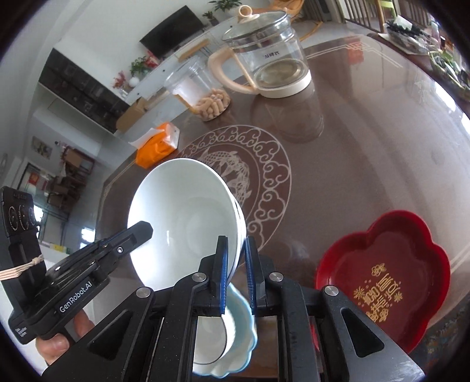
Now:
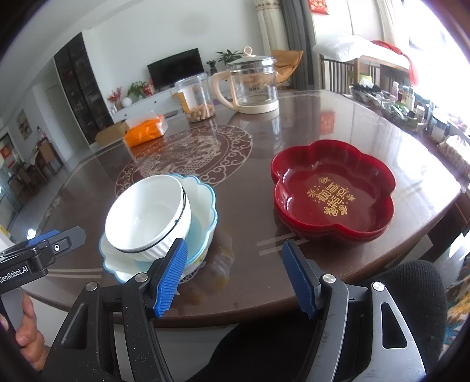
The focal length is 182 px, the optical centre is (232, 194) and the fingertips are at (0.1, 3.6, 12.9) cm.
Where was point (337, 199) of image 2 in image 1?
[383, 301]
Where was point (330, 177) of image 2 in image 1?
[386, 264]
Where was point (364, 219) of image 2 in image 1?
[399, 326]
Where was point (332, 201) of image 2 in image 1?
[377, 304]
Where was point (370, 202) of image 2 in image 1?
[415, 304]
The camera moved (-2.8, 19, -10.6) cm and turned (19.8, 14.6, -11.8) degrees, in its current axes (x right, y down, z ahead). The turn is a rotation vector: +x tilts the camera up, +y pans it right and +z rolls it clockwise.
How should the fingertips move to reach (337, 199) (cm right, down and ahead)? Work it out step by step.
Match in image 1: (383, 301)
Lens distortion: too large to triangulate
Depth by eye ≈ 21.4 cm
Right of the camera ≈ 14.1 cm
Down from the camera ≈ 0.7 cm
From the fingertips = (right, down, depth) - fingertips = (14.1, 0.7, 21.4) - (0.1, 3.6, 12.9) = (14.0, -2.9, 8.5) cm
Would the fingertips close on that exact spot? no
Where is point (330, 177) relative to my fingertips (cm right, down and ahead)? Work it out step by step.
Match in image 1: (386, 264)
Lens distortion: too large to triangulate
Depth by eye ≈ 24.7 cm
Right of the camera ≈ 15.0 cm
Down from the camera ≈ -2.7 cm
From the fingertips = (right, down, depth) - fingertips = (15.0, -2.7, 24.7) - (0.1, 3.6, 12.9) = (14.9, -6.3, 11.8) cm
Would the fingertips close on that exact spot? no
